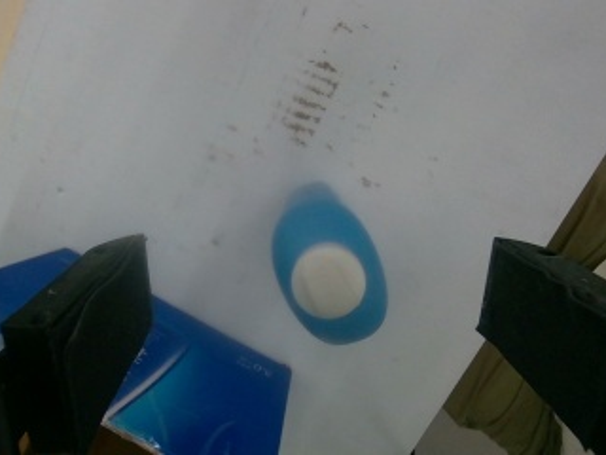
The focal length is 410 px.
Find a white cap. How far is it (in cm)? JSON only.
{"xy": [328, 277], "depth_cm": 17.6}
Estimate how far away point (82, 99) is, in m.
0.37
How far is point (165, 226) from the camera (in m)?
0.38
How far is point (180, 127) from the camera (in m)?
0.37
